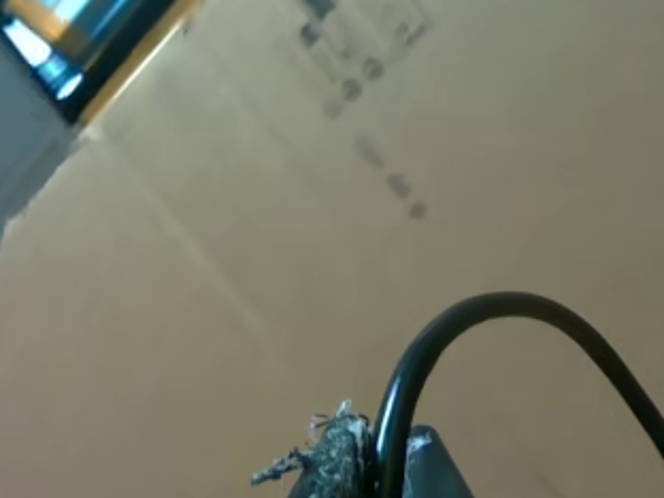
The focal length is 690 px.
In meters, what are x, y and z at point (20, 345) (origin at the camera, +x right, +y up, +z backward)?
(-0.326, -0.101, -0.769)

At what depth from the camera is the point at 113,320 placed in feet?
2.278

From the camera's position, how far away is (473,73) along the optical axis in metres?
0.468

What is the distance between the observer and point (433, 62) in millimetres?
479

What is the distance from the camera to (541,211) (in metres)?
0.477

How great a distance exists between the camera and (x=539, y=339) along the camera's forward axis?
0.507 metres

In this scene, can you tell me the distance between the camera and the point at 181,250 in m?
0.630

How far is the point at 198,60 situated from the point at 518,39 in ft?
0.844

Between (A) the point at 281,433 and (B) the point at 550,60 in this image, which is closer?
(B) the point at 550,60

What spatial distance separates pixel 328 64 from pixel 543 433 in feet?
1.068

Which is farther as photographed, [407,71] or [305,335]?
[305,335]

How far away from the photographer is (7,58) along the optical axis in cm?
308.8

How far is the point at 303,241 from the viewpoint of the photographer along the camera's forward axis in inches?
22.56

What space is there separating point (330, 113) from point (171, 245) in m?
0.204

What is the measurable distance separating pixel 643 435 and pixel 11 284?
2.023 ft

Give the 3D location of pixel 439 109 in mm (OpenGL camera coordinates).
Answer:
(78, 101, -488)

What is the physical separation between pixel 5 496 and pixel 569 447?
67.2 centimetres

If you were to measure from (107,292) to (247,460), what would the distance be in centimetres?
20.8

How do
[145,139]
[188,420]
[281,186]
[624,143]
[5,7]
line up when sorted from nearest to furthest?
[624,143]
[281,186]
[145,139]
[188,420]
[5,7]

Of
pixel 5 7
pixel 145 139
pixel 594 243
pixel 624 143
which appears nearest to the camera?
pixel 624 143

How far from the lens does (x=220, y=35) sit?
1.782ft

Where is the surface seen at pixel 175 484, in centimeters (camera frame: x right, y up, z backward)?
(-15.4, -23.5, -72.6)

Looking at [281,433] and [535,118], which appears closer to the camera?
[535,118]
